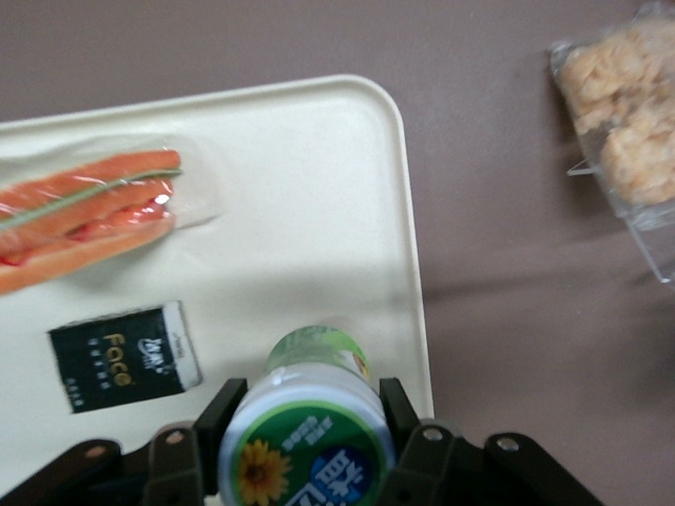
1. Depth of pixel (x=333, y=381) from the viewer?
4.9 inches
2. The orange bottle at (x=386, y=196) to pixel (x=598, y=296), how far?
Not in this picture
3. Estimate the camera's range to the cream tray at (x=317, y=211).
9.9 inches
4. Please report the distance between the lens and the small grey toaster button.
Not visible
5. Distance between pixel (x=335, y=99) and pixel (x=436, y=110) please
2.4 inches
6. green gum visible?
Yes
